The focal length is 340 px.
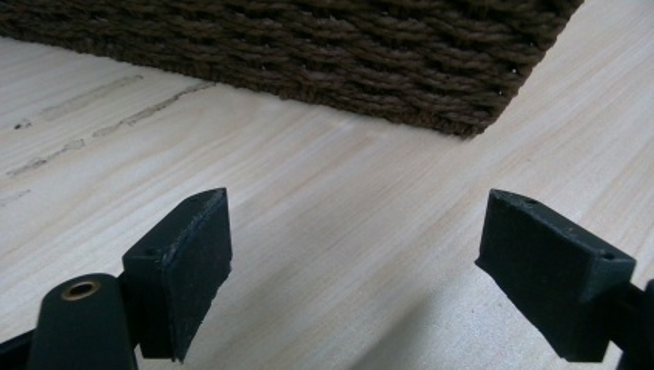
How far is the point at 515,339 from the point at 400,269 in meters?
0.05

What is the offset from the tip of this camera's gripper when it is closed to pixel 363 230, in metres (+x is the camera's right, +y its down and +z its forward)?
(0.005, 0.011, 0.021)

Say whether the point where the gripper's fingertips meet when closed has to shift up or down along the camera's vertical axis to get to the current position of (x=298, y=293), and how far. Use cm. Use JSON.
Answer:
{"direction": "down", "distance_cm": 3.1}

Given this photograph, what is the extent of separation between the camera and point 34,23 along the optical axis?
6.44 inches

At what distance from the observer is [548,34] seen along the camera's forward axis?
11.4 cm

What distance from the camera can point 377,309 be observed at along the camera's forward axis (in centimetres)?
11.9

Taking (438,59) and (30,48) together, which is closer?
(438,59)

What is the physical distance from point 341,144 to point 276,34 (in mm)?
54

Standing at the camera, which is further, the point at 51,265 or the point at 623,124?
the point at 623,124

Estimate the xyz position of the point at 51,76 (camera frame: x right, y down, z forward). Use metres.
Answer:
(-0.135, -0.053, 0.162)

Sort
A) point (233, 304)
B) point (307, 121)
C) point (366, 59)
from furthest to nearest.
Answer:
1. point (307, 121)
2. point (366, 59)
3. point (233, 304)

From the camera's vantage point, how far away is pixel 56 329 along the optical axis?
0.165ft

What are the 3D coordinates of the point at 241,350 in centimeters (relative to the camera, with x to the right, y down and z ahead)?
(-2.8, 5.5, 11.0)

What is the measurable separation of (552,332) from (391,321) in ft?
0.18

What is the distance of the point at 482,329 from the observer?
0.386 feet

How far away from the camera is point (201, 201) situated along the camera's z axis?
0.281 feet

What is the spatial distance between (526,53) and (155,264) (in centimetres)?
13.4

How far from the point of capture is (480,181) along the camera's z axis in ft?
0.49

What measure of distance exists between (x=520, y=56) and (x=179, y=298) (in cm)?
13.3

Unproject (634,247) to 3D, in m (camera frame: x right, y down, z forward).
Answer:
(0.127, 0.026, 0.137)

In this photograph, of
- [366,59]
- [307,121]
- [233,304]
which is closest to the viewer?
[233,304]

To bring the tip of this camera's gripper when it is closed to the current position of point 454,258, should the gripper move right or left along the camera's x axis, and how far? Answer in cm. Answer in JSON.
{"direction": "right", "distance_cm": 4.0}

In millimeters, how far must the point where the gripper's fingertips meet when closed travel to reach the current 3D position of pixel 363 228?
24

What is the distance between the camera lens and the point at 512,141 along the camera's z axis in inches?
6.39

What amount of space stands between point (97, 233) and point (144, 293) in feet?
0.27

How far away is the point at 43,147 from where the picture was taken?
0.14 metres
